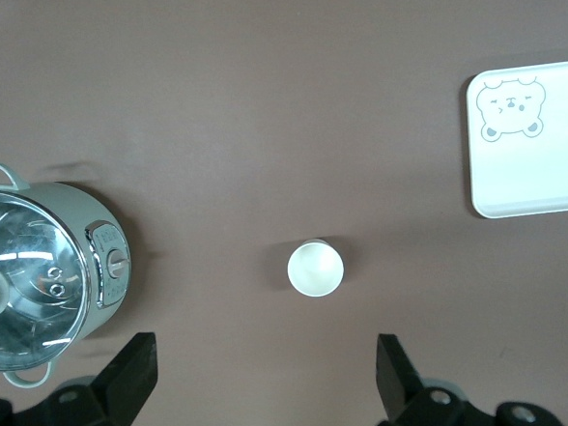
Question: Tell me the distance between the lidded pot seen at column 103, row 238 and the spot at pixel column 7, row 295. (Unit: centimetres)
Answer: Approximately 12.7 centimetres

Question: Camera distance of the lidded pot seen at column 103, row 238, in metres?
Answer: Approximately 0.524 metres

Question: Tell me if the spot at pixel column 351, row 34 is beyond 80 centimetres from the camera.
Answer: No

